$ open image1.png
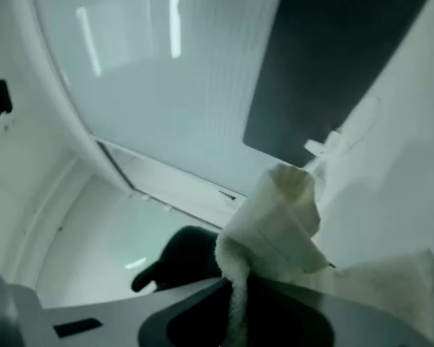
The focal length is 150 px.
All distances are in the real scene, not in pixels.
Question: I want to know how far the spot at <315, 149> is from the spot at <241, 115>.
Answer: 10.1 inches

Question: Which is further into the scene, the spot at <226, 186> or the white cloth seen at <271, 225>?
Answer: the spot at <226, 186>

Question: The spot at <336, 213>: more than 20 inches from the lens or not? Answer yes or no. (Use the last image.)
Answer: no

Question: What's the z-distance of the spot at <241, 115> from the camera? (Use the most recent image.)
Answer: 19.5 inches

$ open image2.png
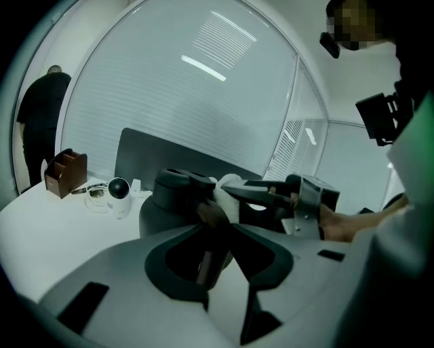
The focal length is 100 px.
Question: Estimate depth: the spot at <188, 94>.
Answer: 14.8 inches

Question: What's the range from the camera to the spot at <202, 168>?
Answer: 18.8 inches

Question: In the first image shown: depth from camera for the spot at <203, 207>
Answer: 63.0 inches

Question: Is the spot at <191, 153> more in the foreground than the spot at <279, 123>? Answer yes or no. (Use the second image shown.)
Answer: yes

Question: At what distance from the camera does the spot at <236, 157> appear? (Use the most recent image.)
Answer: 22.4 inches

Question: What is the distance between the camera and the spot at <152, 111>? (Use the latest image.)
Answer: 13.5 inches

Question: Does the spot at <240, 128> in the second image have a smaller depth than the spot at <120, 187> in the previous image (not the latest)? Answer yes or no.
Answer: yes

